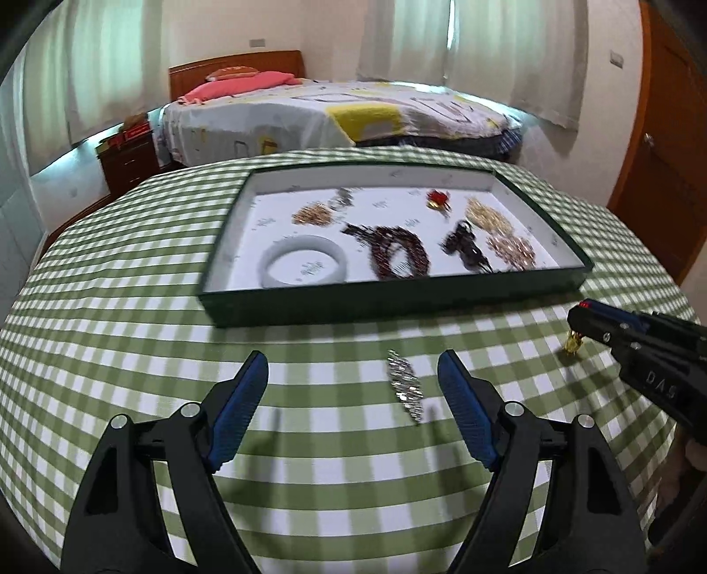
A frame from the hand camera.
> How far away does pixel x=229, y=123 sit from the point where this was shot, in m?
0.734
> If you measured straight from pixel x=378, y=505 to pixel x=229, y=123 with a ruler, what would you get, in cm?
101.0
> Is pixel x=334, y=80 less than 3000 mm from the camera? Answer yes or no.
yes
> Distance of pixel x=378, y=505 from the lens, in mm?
98
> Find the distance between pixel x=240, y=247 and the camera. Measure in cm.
23.3
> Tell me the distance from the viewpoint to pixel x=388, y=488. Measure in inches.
4.1
